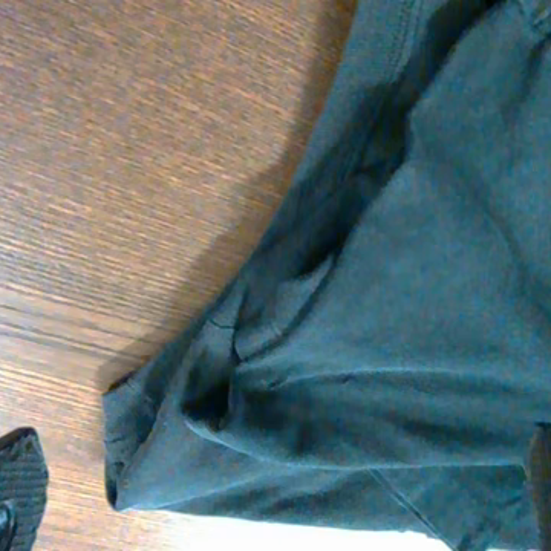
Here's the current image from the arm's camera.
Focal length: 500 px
> Gripper aimed at the cloth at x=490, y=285, within 2 inches? Reply YES or NO.
NO
> How far in front of the end effector tip, along its axis, is the cloth, in inches?
4.1 inches
